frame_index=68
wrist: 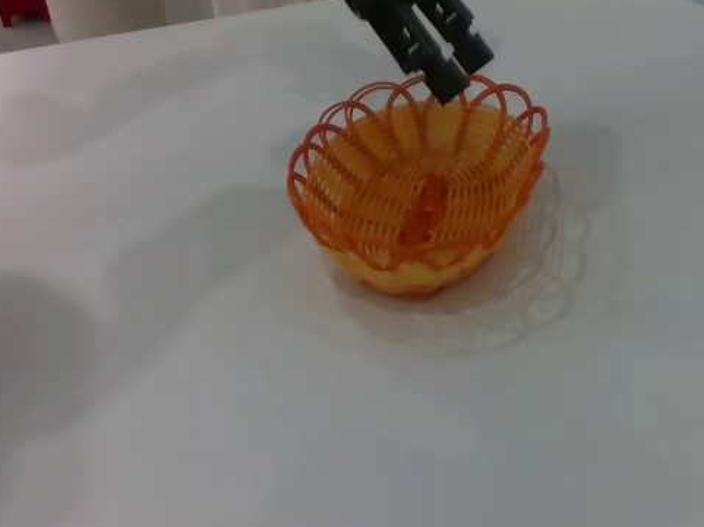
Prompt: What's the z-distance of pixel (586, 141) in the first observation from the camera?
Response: approximately 52.9 cm

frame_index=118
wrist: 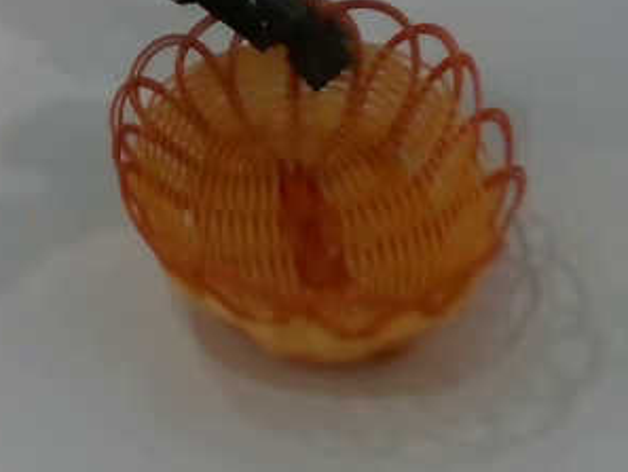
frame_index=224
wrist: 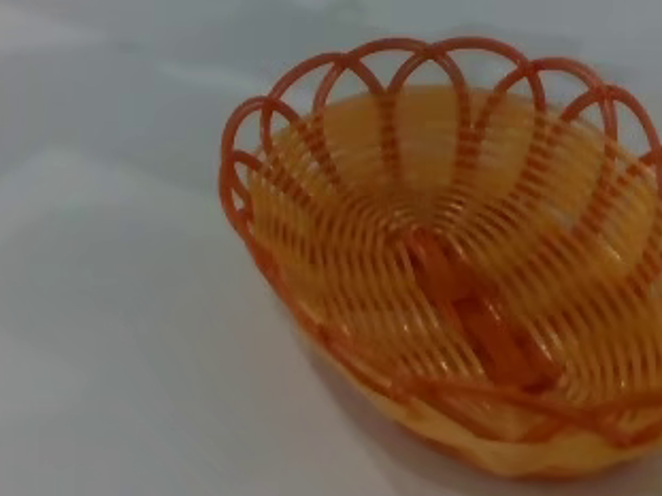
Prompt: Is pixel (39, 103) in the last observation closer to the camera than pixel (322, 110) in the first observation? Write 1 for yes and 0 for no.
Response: 1

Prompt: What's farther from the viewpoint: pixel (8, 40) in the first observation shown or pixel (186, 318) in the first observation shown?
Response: pixel (8, 40) in the first observation shown

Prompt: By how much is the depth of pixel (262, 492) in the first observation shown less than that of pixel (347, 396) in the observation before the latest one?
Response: 5.4 cm

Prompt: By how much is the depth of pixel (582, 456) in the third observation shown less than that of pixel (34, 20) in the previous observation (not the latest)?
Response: 33.4 cm

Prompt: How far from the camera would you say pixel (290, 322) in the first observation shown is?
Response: approximately 40.9 cm

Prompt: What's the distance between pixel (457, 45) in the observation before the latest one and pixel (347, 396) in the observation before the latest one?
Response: approximately 24.2 cm

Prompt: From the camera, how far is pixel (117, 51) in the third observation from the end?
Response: approximately 71.9 cm

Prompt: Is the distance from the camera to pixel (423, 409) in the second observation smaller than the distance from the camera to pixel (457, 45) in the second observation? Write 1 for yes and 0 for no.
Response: 1

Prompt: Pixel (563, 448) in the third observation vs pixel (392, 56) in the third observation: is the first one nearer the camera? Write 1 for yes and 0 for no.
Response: 1

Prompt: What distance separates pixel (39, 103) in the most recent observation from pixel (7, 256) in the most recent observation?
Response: approximately 10.1 cm

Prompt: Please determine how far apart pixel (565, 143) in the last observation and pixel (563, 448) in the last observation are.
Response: approximately 13.6 cm

